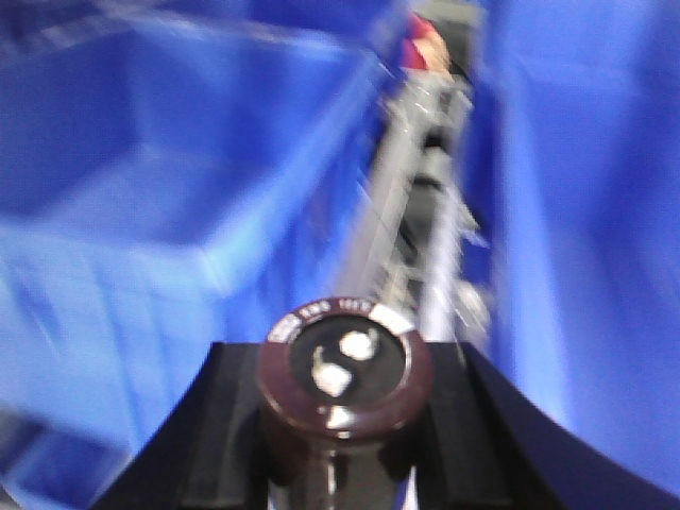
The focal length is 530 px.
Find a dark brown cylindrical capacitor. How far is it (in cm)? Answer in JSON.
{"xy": [345, 367], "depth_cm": 8.8}
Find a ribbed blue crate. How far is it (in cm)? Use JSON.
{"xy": [171, 151], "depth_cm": 66.2}
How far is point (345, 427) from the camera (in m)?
0.08
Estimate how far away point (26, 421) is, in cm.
36.9
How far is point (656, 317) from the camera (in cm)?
49.1
